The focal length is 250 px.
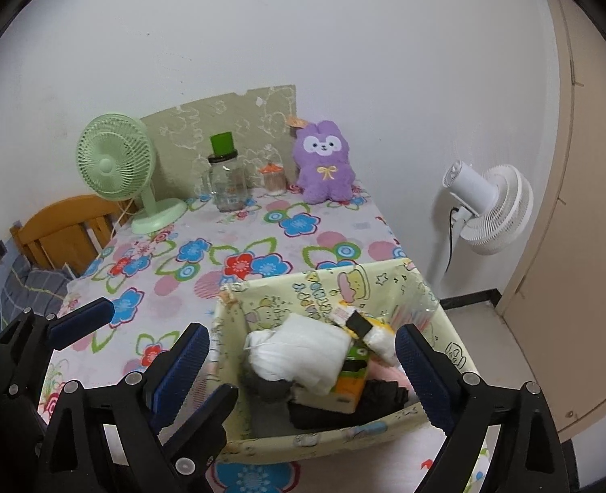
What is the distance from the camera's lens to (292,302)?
244 mm

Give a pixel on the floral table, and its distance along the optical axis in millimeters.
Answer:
(174, 287), 375 millimeters

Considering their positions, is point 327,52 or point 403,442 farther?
point 327,52

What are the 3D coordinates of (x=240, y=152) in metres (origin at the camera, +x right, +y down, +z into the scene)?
(-0.170, -0.259, 0.639)

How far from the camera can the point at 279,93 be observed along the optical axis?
554mm

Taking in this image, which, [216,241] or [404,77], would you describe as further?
[404,77]

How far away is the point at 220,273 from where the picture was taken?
0.398 metres

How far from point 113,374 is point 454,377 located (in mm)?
381

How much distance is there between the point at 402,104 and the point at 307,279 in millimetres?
610

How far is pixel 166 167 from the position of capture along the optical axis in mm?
635

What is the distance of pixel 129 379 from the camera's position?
61 mm

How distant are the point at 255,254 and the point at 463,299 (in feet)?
3.873

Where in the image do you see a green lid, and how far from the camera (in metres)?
(222, 144), 0.498 metres

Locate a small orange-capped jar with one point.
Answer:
[273,179]

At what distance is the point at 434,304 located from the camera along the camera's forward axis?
7.48 inches

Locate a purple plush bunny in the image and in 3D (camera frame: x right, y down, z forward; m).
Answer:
(324, 162), at (0.048, -0.193, 0.547)

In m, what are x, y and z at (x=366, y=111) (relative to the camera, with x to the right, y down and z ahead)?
(0.170, -0.365, 0.589)

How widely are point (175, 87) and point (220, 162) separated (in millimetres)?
292

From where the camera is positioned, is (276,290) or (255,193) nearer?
(276,290)

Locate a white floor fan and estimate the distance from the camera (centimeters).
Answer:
[489,207], 53.7 centimeters

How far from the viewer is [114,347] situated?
0.892 feet

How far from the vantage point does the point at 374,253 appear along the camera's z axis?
0.410m

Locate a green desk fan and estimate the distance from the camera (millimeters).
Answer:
(117, 162), 397 millimeters
